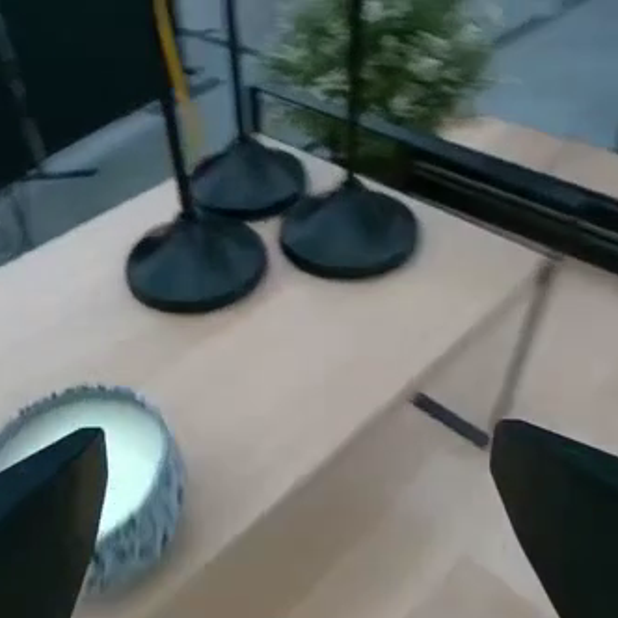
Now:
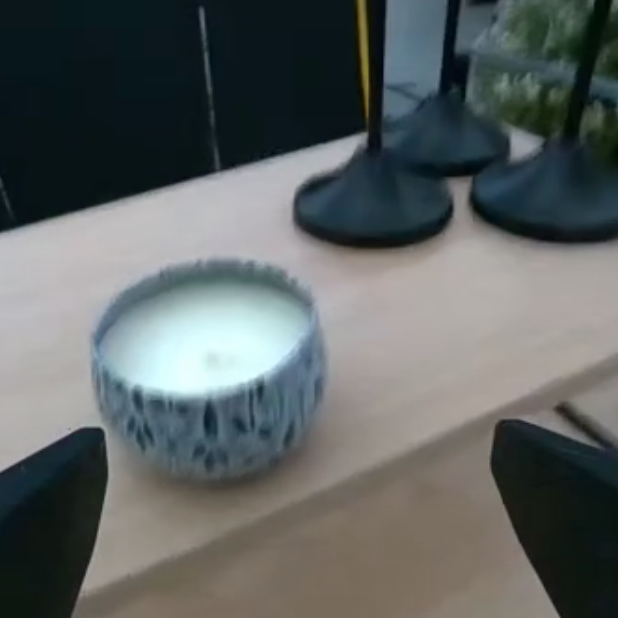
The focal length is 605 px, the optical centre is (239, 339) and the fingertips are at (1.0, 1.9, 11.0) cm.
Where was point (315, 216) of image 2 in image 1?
[148, 288]
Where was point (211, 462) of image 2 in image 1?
[104, 587]
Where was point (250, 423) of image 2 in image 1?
[130, 550]
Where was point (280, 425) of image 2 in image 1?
[155, 539]
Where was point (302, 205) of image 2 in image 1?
[134, 276]
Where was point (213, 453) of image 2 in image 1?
[104, 581]
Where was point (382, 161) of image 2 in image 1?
[199, 226]
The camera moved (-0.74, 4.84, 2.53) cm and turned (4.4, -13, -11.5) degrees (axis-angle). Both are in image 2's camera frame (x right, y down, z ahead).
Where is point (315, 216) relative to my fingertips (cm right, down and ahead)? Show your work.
Match in image 1: (148, 288)
Lens distortion: small
With the camera's turn undone = (148, 288) rotated by (-4.4, 13, 11.5) degrees = (293, 331)
Disparity in y = 331 - 216 = 115 px
Pixels from centre = 331 - 339 = -8 px
Depth = (focal length * move down - pixels from centre * move ahead) / disparity = (605 * 4.84 - (-8) * 2.53) / 115 = (2928.2 - (-20.24)) / 115 = 2948.44 / 115 = 25.6 cm
Right of the camera = (x - centre x) * depth / focal length = (315 - 239) * 25.6 / 605 = 3.2 cm
Down from the camera = (y - centre y) * depth / focal length = (216 - 339) * 25.6 / 605 = -5.2 cm
From the fingertips = (right, down, depth) - fingertips = (3.2, -5.2, 25.6) - (1.0, 1.9, 11.0) = (2.2, -7.1, 14.6) cm
Between the fingers? no
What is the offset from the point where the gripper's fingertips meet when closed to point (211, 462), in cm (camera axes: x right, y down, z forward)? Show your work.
Match in image 1: (104, 587)
Lens distortion: small
With the camera's turn undone = (104, 587) rotated by (-4.4, 13, 11.5) degrees = (190, 615)
Disparity in y = 615 - 462 = 153 px
Pixels from centre = 615 - 339 = 276 px
Depth = (focal length * move down - pixels from centre * move ahead) / disparity = (605 * 4.84 - 276 * 2.53) / 153 = (2928.2 - 698.28) / 153 = 2229.92 / 153 = 14.6 cm
Right of the camera = (x - centre x) * depth / focal length = (211 - 239) * 14.6 / 605 = -0.7 cm
Down from the camera = (y - centre y) * depth / focal length = (462 - 339) * 14.6 / 605 = 3.0 cm
From the fingertips = (right, down, depth) - fingertips = (-0.7, 3.0, 14.6) - (1.0, 1.9, 11.0) = (-1.7, 1.1, 3.6) cm
Between the fingers? no
